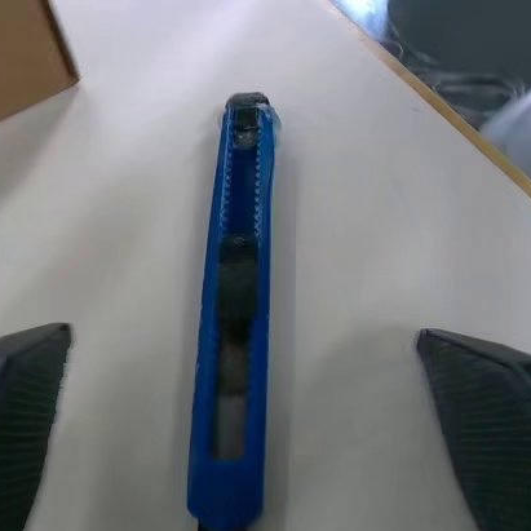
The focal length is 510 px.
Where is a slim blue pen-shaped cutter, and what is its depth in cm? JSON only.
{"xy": [226, 474], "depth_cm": 8.7}
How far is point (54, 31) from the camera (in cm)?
18.0
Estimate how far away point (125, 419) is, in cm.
10.9
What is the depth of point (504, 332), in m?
0.11
